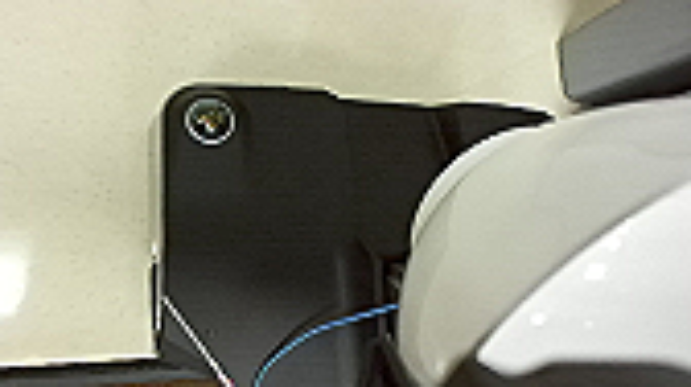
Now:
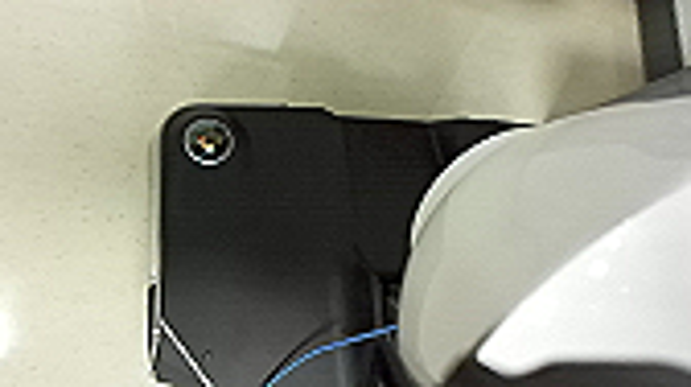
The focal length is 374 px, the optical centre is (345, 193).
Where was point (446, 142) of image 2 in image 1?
[449, 126]
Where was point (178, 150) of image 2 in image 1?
[180, 129]
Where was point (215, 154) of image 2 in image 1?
[217, 133]
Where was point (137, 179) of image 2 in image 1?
[139, 160]
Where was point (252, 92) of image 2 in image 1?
[254, 75]
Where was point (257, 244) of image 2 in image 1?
[258, 225]
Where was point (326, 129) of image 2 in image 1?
[329, 112]
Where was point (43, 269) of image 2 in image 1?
[46, 249]
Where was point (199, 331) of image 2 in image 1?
[201, 309]
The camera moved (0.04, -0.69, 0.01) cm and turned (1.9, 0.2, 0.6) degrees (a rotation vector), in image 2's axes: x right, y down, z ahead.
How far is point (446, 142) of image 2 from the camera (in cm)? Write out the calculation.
Same point in image 1: (449, 126)
Lens distortion: small
Without the rotation = (449, 126) rotated by (-1.9, -0.2, -0.6) degrees = (446, 138)
Shift in y = 138 - 142 = -4 px, too small to triangulate
Estimated depth: about 64.6 cm
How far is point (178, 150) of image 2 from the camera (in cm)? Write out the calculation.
Same point in image 1: (180, 129)
Lens distortion: small
Without the rotation = (180, 129) rotated by (-1.9, -0.2, -0.6) degrees = (179, 143)
Shift in y = 143 - 150 = -7 px, too small to triangulate
Estimated depth: about 42.5 cm
